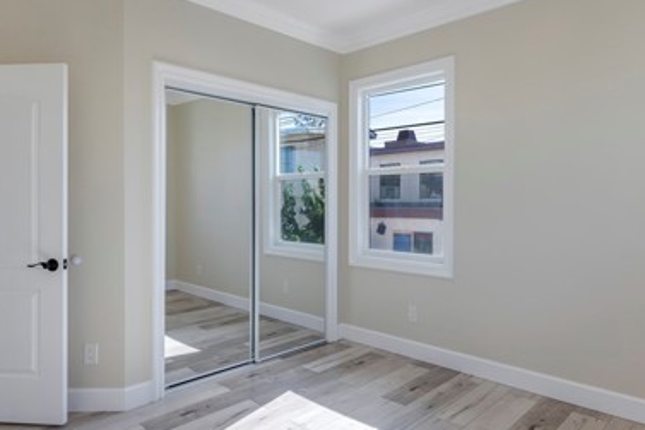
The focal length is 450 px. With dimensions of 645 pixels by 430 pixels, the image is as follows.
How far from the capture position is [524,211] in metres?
3.01

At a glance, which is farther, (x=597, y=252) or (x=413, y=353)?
(x=413, y=353)

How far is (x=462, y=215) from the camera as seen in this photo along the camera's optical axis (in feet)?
10.9

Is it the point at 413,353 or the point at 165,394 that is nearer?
the point at 165,394

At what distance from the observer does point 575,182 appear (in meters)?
2.76

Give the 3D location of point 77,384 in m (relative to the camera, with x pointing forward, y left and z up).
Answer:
(2.92, 1.49, -1.03)

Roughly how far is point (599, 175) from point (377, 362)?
2.14m

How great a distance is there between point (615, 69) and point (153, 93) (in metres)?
2.87

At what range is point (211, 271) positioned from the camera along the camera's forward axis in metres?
3.81

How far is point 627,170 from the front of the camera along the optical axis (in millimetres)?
2557

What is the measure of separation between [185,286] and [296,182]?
1.30 meters

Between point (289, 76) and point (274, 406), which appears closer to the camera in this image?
point (274, 406)

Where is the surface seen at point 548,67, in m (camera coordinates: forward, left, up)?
(2.85, -1.49, 0.97)

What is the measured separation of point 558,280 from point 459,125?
4.23 ft

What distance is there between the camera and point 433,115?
3579 millimetres

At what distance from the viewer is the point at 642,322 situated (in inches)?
99.8

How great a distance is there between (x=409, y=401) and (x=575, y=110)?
2141 mm

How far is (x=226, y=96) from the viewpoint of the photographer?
11.2 ft

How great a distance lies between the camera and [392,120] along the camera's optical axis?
3.89 meters

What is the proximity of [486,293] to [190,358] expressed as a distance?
2280 millimetres

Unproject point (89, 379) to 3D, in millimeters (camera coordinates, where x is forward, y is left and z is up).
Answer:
(2922, 1421, -1005)
